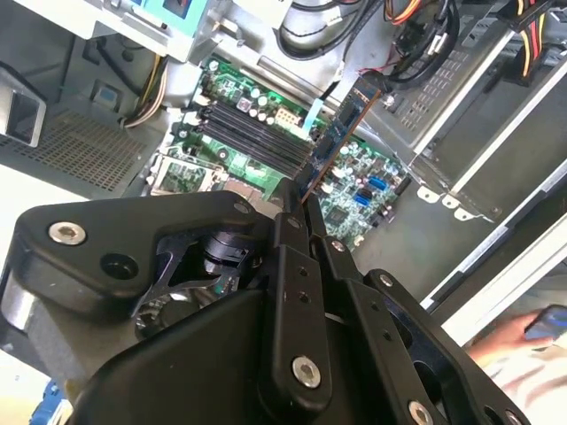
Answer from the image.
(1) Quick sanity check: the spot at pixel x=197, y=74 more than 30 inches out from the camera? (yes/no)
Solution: no
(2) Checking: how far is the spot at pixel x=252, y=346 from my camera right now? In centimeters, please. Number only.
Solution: 7
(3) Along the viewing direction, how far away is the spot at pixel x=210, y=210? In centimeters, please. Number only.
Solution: 10
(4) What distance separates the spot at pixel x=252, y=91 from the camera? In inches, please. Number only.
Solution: 13
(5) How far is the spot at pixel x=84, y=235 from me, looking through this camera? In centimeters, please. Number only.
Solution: 7
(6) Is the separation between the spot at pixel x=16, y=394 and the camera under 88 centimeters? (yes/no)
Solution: yes
